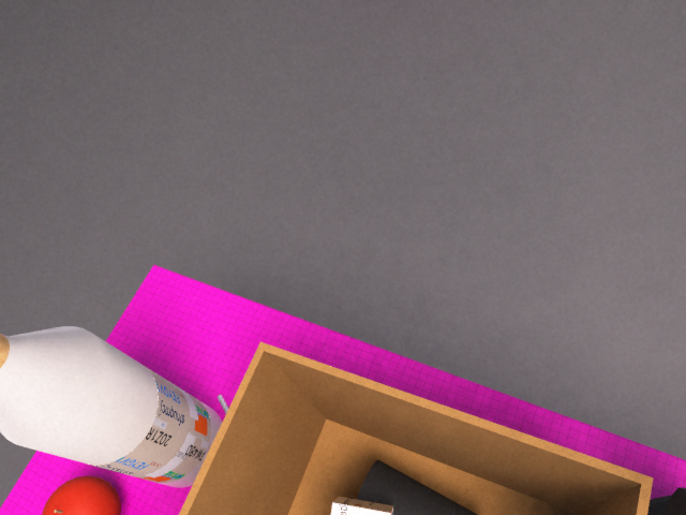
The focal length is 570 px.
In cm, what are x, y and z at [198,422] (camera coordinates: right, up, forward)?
(-13.8, -15.7, 54.2)

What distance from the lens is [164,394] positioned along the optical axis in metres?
0.485

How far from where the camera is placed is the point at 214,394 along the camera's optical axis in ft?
2.063

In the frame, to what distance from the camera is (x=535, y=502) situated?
51.9 centimetres

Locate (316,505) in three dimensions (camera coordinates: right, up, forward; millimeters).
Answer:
(-26, -242, 552)

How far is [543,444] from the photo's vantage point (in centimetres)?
34.1

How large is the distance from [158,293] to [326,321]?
0.864 m

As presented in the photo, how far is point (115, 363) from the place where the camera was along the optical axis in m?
0.418

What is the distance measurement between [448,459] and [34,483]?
44.7 centimetres

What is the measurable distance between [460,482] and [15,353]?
0.397 m

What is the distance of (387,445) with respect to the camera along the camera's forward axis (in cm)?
56.7

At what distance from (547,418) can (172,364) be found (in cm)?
41.3

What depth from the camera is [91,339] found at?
0.412m

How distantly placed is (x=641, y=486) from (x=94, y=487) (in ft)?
1.573

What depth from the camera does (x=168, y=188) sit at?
1867mm

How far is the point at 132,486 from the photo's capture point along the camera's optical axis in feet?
1.959

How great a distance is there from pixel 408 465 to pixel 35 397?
1.123ft

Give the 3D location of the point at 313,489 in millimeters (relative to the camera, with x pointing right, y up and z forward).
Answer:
(-29, -229, 560)
